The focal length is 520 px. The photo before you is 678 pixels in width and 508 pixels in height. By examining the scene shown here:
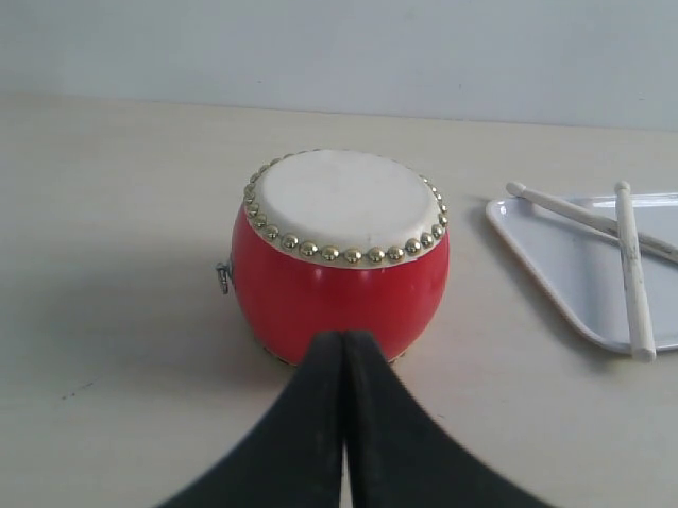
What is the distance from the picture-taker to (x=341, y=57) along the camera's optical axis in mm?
616

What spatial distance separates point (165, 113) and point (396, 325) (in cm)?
44.3

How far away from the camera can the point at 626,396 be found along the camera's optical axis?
34.6 cm

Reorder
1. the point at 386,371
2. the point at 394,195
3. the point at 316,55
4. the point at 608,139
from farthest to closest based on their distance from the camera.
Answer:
1. the point at 608,139
2. the point at 316,55
3. the point at 394,195
4. the point at 386,371

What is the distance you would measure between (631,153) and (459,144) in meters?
0.214

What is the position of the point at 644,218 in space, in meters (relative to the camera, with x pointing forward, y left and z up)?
(0.520, -0.300, 0.035)

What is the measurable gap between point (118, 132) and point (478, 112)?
437mm

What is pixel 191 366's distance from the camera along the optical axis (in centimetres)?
33.2

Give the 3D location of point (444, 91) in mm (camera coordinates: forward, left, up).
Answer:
(653, -133, 204)

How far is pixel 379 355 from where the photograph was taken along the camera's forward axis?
0.334 ft

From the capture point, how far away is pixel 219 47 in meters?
0.599

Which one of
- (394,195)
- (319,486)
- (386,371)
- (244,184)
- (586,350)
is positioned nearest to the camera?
(319,486)

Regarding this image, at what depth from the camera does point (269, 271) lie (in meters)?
0.289

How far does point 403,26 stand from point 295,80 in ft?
0.462

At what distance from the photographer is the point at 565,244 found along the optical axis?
471mm

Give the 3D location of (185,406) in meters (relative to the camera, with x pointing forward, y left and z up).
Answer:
(0.309, 0.089, -0.088)

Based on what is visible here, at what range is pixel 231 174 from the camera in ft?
1.697

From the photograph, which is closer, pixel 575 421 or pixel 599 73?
pixel 575 421

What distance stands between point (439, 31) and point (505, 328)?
0.385m

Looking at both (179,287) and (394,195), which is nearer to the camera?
(394,195)

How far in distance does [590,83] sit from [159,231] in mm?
553

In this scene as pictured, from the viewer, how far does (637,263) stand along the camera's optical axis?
1.361ft

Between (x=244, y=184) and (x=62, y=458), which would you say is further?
(x=244, y=184)
